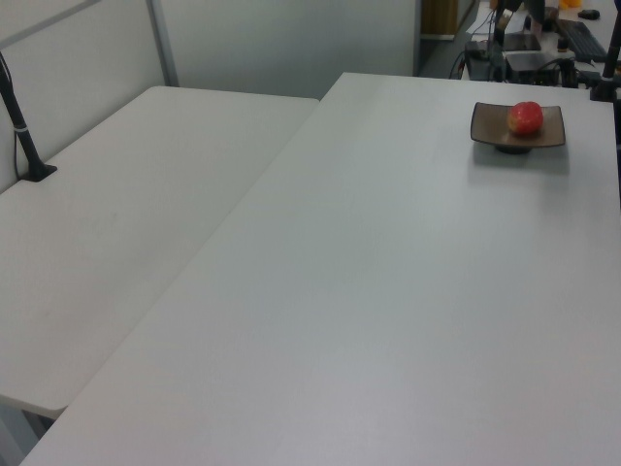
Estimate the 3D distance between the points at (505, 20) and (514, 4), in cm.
3.7
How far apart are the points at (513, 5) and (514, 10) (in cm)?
2.0
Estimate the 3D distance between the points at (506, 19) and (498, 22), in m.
0.017
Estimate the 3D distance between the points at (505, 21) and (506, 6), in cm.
2.8
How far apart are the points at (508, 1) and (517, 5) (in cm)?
1.8
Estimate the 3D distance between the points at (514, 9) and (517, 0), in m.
0.033
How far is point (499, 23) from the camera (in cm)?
114.9
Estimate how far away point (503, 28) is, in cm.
115.6
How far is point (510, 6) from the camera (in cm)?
111.4
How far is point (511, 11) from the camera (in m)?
1.130
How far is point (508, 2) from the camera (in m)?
1.112
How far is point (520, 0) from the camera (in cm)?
110.6
